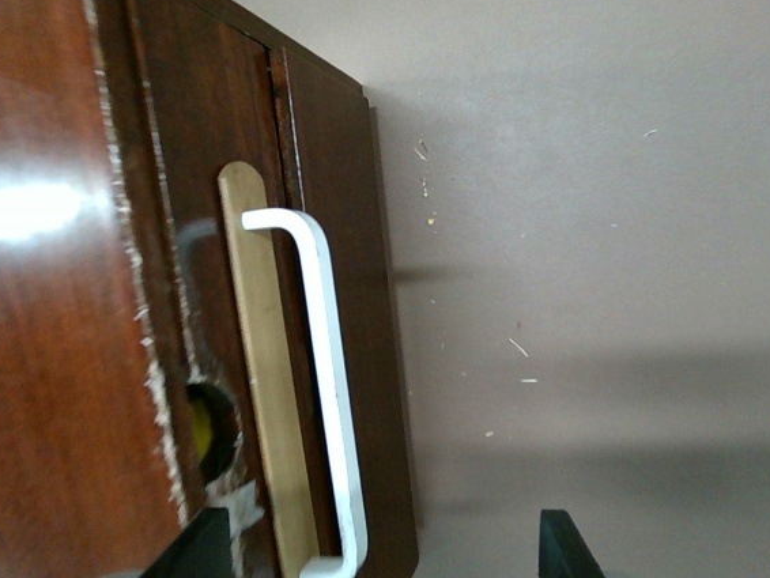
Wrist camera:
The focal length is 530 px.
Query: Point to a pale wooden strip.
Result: x=265, y=412
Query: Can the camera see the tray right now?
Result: Nope
